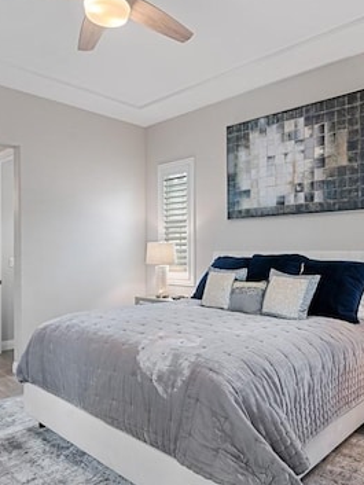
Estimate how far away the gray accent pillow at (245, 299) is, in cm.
321.3
